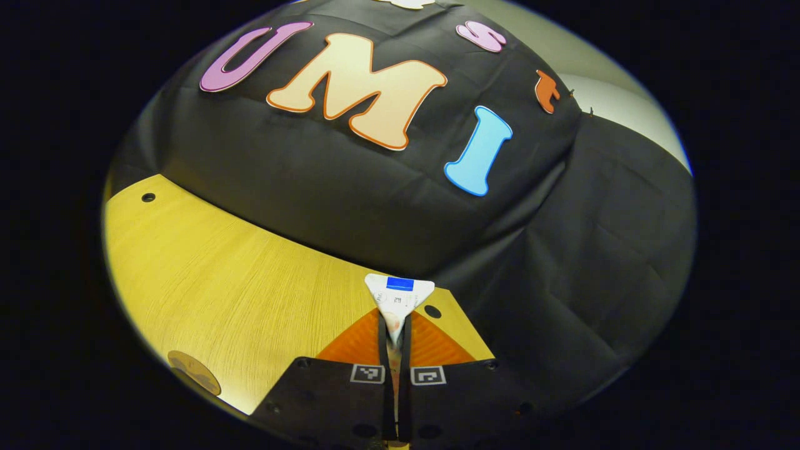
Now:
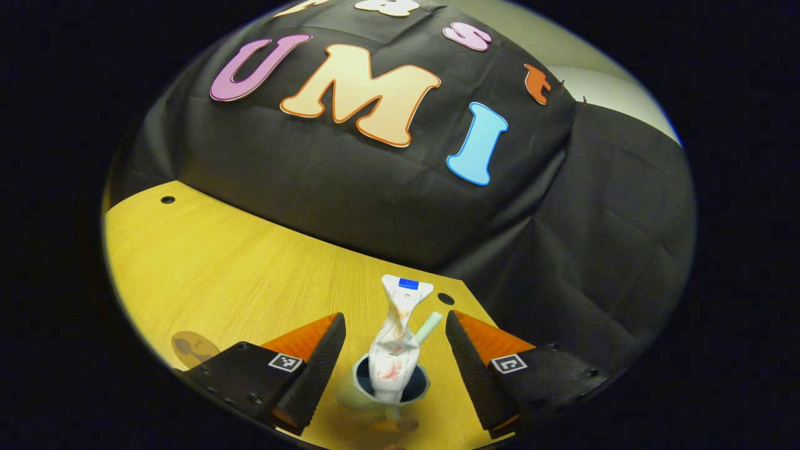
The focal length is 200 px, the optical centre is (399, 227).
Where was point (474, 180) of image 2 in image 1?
[471, 190]
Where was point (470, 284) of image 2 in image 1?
[457, 293]
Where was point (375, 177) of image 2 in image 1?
[366, 182]
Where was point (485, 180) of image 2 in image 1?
[482, 190]
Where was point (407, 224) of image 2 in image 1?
[396, 232]
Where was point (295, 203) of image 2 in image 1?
[279, 205]
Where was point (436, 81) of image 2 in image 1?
[442, 80]
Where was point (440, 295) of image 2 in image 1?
[427, 307]
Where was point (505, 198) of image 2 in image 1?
[501, 209]
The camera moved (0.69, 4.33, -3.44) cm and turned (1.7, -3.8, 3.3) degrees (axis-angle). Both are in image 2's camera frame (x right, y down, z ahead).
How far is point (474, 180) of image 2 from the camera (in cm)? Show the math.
Match in image 1: (471, 190)
Lens distortion: too large to triangulate
Depth ≈ 57.9 cm
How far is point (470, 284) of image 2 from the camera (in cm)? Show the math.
Match in image 1: (457, 293)
Lens distortion: too large to triangulate
Depth ≈ 77.8 cm
